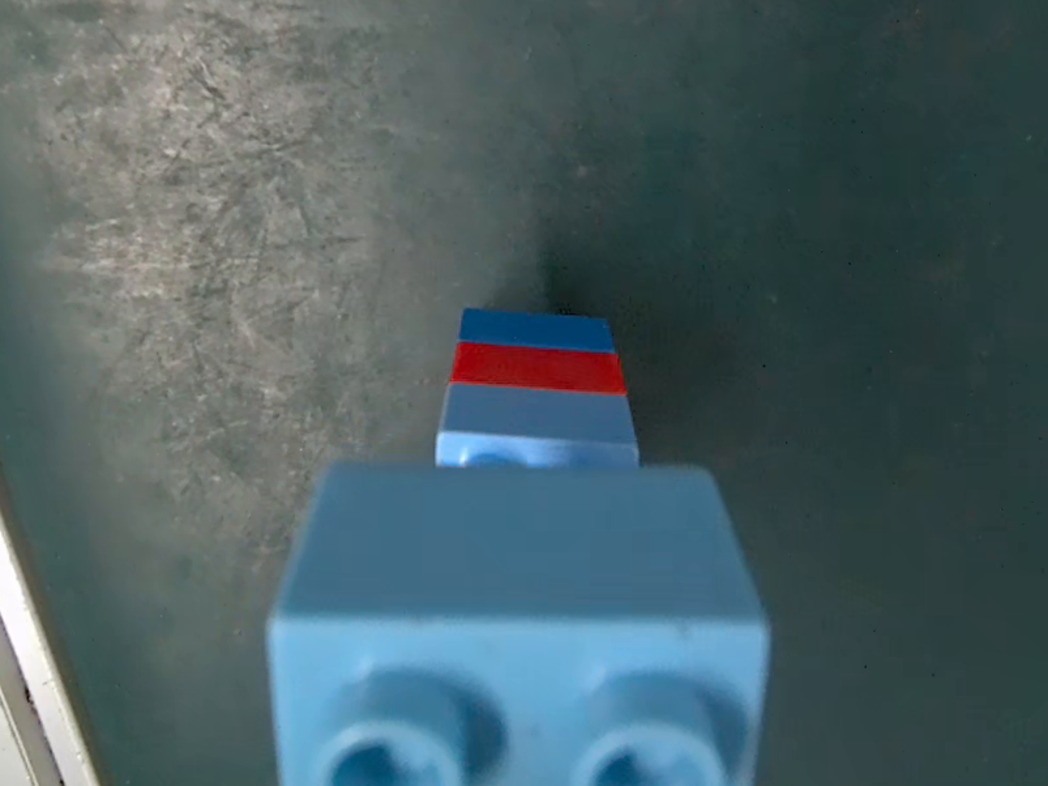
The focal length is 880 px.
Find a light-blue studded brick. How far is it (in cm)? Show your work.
Position in the image: (521, 629)
Opposite edges: (277, 748), (756, 752)
Apparent span = sqrt((756 - 277)^2 + (752 - 748)^2) = 479 px
Actual span ≈ 3.3 cm
Depth = focal length * actual span / apparent span = 880 * 3.3 / 479 = 6.1 cm
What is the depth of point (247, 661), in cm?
26.5
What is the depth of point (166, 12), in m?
0.22
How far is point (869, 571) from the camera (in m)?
0.25
